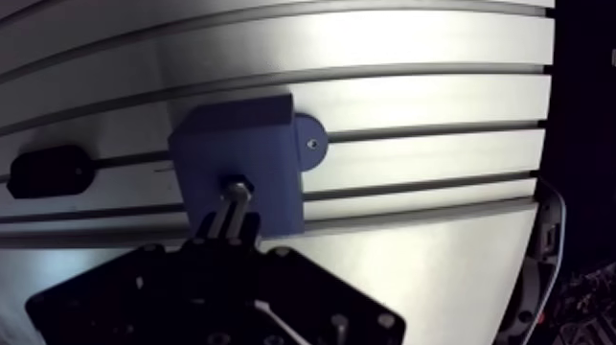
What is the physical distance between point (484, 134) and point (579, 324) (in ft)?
6.672

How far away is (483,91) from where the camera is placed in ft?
0.877

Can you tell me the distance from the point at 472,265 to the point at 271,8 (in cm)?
29.6

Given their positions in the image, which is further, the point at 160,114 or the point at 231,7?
the point at 160,114

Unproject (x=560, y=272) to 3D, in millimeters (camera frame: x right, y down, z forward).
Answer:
(1415, 548, 1636)

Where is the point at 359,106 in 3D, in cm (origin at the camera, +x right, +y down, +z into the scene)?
(3.9, -4.9, 27.1)

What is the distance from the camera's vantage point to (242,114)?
0.232 m

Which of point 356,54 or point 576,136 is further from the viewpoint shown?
point 576,136

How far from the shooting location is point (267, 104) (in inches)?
9.67

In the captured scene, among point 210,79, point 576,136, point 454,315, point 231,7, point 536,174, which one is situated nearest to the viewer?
point 231,7

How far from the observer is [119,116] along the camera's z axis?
0.268 meters

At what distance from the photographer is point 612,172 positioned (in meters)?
1.391

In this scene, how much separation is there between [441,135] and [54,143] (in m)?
0.338

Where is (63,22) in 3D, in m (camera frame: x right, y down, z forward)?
(-0.195, -0.122, 0.228)

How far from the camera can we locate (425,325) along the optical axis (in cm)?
36.7

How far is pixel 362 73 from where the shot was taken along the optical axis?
26.6cm

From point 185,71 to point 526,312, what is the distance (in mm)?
433

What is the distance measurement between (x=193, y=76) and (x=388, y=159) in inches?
6.48

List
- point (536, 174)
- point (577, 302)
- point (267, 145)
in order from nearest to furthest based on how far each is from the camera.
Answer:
point (267, 145) → point (536, 174) → point (577, 302)

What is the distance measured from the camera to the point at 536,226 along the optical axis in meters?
0.321

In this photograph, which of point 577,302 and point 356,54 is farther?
point 577,302

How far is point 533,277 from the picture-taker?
1.115 ft

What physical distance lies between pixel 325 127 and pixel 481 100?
5.12 inches
